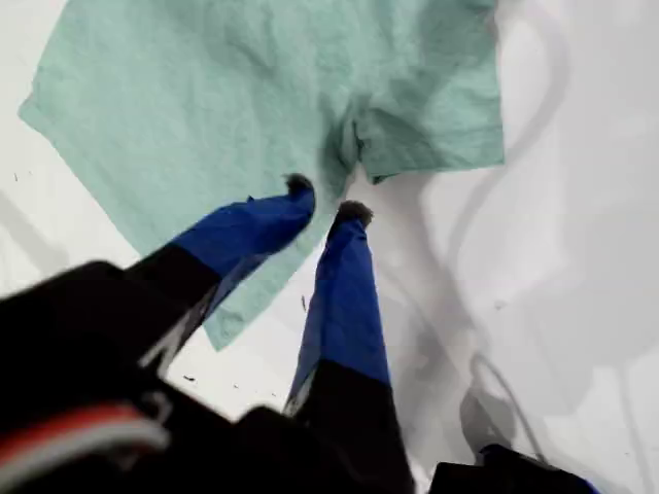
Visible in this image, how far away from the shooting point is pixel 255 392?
0.392 m

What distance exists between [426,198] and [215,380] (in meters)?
0.223

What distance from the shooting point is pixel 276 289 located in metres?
0.366

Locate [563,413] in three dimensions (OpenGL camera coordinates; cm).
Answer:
(14.6, -10.2, -31.2)

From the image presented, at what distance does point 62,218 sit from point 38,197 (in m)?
0.031

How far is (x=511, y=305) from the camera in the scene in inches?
12.19

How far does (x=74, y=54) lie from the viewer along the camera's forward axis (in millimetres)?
395

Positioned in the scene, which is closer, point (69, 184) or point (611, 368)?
point (611, 368)

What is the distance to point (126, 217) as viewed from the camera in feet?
1.333

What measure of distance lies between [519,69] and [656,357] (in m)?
0.181

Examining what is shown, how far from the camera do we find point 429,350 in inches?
13.17

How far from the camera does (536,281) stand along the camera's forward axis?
0.988 feet

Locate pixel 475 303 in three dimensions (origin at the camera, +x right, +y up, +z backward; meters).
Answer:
(0.093, -0.035, -0.317)

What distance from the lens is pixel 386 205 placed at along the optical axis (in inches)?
12.76

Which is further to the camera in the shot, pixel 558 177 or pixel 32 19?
pixel 32 19

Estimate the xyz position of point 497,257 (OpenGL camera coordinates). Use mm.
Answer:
(104, -6, -306)

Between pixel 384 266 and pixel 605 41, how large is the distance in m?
0.174

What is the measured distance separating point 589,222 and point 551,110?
6.6 cm

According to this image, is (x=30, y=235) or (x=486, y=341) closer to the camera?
(x=486, y=341)

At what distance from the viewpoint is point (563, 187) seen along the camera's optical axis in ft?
0.936

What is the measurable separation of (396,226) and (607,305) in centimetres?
12.8
